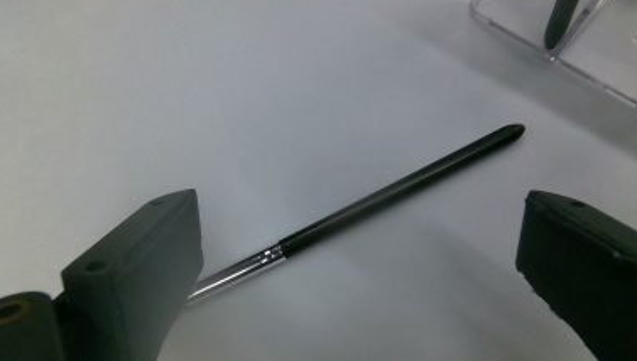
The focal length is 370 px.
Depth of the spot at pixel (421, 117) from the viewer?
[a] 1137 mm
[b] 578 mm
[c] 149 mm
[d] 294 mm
[c] 149 mm
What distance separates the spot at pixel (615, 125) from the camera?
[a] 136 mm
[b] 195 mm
[a] 136 mm
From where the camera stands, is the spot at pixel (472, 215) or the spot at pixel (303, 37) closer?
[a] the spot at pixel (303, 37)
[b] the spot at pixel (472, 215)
[b] the spot at pixel (472, 215)
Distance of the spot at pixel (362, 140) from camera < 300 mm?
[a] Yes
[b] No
[a] Yes
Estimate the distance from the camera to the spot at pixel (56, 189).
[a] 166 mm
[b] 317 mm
[a] 166 mm
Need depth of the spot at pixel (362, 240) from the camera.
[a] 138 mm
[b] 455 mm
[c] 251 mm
[a] 138 mm
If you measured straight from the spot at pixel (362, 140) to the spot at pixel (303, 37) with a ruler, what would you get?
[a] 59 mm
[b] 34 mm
[a] 59 mm
